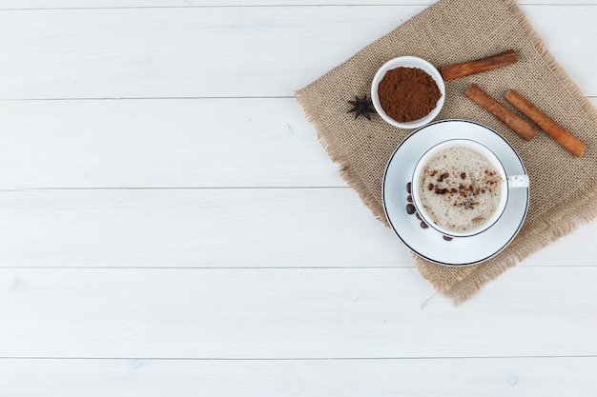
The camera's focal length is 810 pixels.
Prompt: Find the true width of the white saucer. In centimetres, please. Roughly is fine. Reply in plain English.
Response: My estimate is 15 centimetres.

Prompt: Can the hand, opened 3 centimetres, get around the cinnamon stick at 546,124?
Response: yes

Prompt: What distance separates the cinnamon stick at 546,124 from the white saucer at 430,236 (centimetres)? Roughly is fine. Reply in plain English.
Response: roughly 17 centimetres

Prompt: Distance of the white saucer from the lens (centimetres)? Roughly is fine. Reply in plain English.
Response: The depth is 81 centimetres.

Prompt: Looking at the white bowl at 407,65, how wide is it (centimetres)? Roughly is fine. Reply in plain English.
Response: About 8 centimetres.

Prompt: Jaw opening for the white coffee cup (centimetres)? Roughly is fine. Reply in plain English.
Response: Looks like 9 centimetres.

